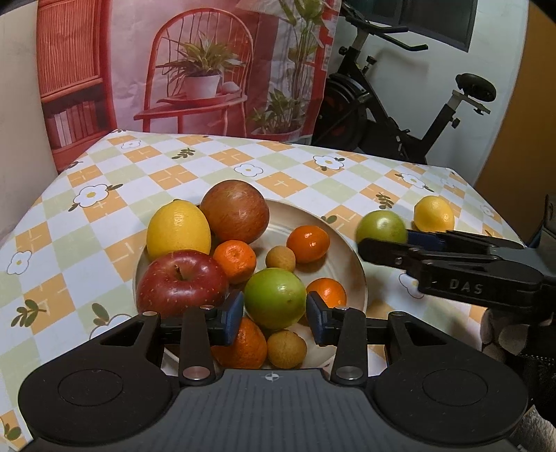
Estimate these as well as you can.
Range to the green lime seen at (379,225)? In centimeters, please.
19.8

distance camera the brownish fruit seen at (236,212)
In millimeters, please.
219

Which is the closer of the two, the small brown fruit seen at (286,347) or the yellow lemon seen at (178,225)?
small brown fruit

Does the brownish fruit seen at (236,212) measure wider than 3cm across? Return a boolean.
true

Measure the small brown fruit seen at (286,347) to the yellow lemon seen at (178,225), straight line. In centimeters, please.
12.1

